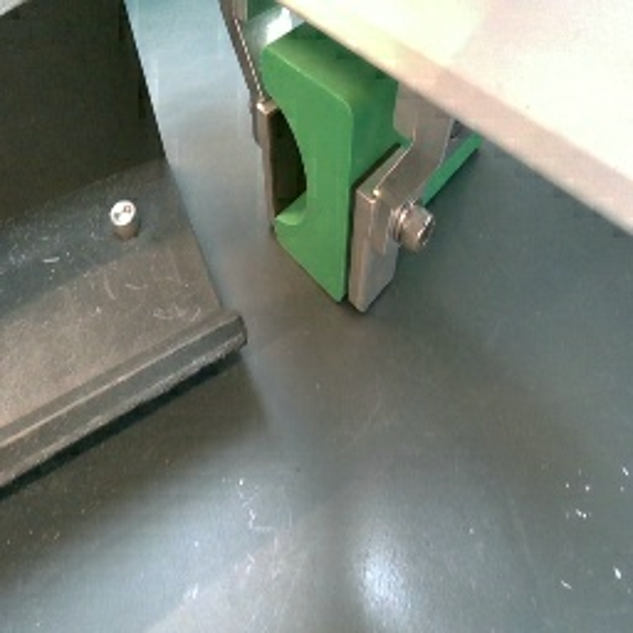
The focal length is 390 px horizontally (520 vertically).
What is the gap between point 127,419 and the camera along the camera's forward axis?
0.403 feet

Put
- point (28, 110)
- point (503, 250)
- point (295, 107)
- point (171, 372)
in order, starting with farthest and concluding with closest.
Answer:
point (503, 250), point (28, 110), point (295, 107), point (171, 372)

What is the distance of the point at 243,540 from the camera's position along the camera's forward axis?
108 millimetres

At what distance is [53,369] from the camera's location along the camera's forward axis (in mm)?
122

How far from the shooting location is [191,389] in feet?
0.42

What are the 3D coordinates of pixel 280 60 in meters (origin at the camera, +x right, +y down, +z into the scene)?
(-0.008, -0.054, 0.108)

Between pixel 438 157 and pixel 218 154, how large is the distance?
0.11m

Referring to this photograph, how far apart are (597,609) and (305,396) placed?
0.09 m

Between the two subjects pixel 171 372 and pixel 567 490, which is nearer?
pixel 171 372

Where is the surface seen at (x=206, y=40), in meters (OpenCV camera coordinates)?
(-0.060, -0.120, 0.222)

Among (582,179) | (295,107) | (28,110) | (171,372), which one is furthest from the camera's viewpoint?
(28,110)

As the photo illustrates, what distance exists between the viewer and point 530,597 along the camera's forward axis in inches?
4.02

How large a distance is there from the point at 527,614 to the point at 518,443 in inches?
1.41

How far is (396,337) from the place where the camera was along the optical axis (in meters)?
0.14

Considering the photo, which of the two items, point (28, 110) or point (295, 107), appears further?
point (28, 110)

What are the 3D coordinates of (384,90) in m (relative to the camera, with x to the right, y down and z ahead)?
(0.020, -0.045, 0.103)

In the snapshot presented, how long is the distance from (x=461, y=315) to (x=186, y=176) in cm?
12.4

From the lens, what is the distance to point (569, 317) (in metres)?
0.14

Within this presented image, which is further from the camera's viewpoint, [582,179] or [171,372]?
[171,372]

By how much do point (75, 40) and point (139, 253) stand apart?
56 mm

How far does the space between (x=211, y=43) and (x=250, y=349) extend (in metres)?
0.16

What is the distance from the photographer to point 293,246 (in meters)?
0.15

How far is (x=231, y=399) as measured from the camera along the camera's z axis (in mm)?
126
